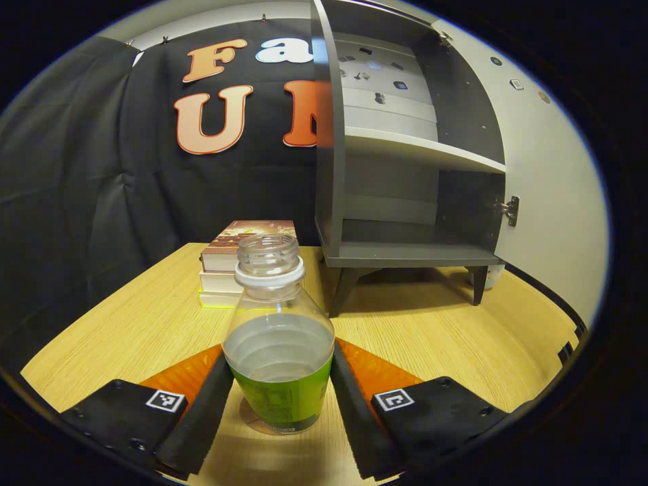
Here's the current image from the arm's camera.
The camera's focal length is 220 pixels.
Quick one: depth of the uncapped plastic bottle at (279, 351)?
0.101 meters
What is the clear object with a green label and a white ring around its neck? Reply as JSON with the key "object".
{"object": "plastic bottle"}
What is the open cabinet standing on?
The open cabinet is standing on the wooden table.
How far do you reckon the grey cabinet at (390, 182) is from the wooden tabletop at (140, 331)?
0.694 meters
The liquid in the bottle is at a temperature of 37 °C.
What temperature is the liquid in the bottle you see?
37 °C
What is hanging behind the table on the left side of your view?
A black cloth
